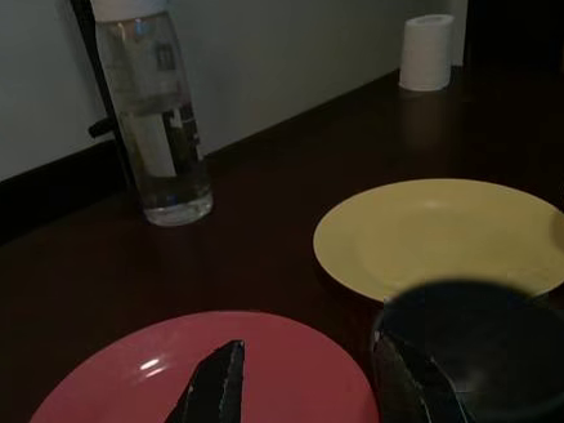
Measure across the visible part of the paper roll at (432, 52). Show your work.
Actual size ≈ 6.9 cm
Edge pixels: (401, 51), (449, 53)
Size in the image = sqrt((449 - 401)^2 + (53 - 51)^2) = 48 px
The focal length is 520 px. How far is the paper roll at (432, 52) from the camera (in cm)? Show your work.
Distance from the camera = focal length * actual size / size in the image = 520 * 6.9 / 48 = 74.8 cm
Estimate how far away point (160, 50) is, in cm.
43.8
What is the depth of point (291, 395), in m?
0.306
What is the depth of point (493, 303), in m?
0.265
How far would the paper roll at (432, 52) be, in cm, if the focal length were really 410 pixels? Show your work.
Distance from the camera = focal length * actual size / size in the image = 410 * 6.9 / 48 = 58.9 cm
